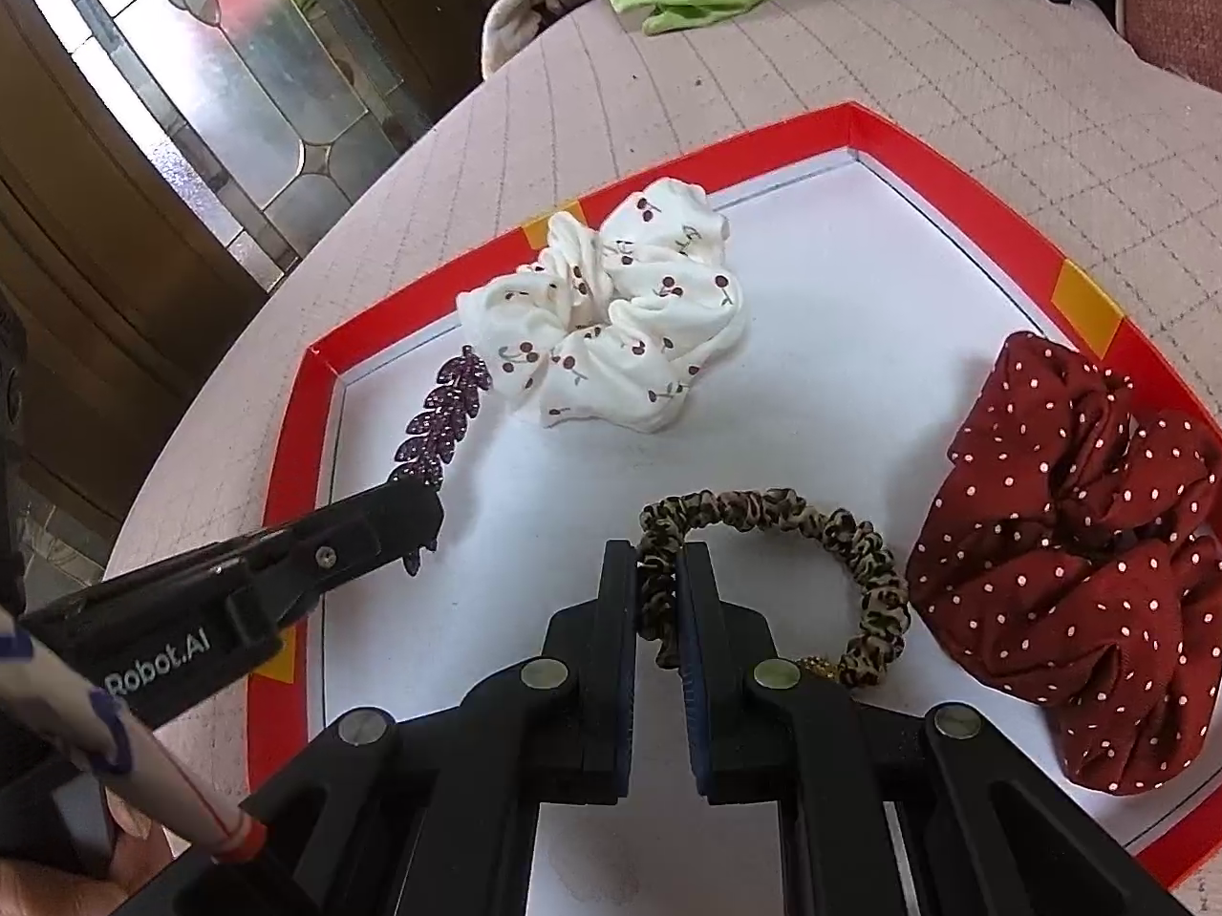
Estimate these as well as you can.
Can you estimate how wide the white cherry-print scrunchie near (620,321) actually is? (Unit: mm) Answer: About 77 mm.
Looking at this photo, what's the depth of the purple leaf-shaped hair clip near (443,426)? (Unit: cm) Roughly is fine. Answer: Roughly 17 cm from the viewpoint.
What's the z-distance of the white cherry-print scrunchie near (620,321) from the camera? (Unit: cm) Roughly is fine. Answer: Somewhere near 16 cm.
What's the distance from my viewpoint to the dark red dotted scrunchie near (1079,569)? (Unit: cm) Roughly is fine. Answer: Its depth is about 8 cm.
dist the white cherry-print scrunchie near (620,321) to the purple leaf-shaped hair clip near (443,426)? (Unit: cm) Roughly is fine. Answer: Straight line: 6 cm.
